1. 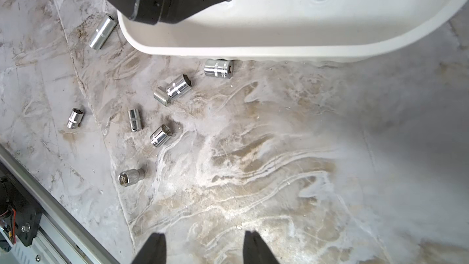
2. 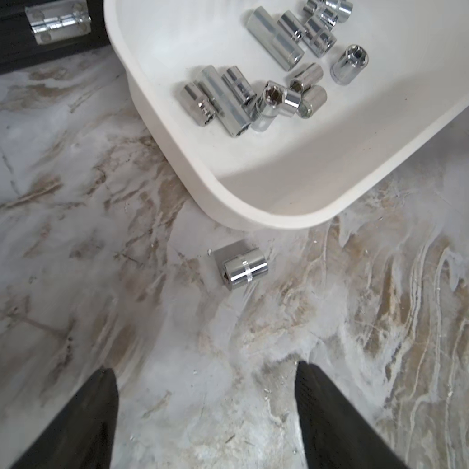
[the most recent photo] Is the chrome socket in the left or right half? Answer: Right.
